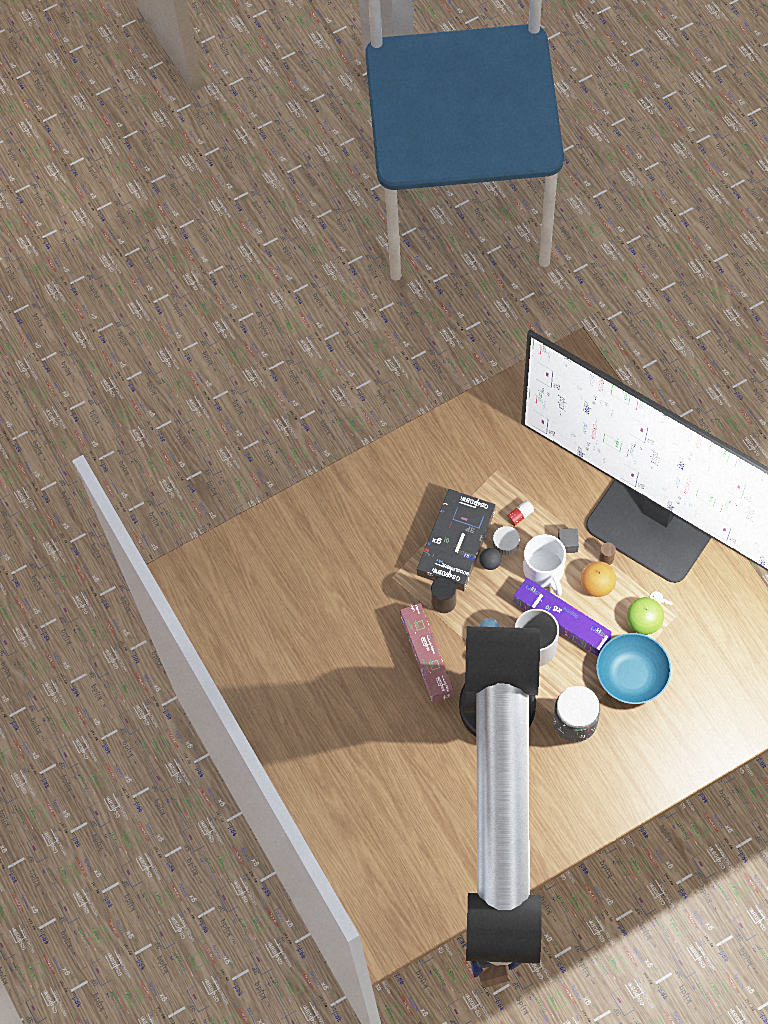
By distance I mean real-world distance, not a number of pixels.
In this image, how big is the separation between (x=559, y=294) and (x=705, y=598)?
55.49 inches

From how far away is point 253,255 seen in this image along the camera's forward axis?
198.49 inches

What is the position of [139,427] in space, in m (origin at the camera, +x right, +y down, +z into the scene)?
(-0.605, -0.209, 4.864)

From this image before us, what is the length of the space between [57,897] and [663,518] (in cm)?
165.9

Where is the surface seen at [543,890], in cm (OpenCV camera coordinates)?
(35.6, 84.5, 438.7)

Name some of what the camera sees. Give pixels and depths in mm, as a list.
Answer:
- cylinder (443, 594): 3704 mm
- box (426, 653): 3699 mm

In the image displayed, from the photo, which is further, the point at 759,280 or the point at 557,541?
the point at 759,280

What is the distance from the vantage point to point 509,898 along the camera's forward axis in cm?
313.4

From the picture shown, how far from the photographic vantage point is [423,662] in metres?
3.69

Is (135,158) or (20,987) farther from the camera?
(135,158)

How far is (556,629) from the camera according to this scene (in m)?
3.67

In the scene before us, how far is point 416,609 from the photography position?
3.73m

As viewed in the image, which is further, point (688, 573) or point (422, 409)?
point (422, 409)

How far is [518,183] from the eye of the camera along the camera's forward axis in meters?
5.10

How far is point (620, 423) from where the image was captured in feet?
11.58

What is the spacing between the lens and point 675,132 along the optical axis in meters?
5.14

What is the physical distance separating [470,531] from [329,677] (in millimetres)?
392

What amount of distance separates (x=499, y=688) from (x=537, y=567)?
677 millimetres
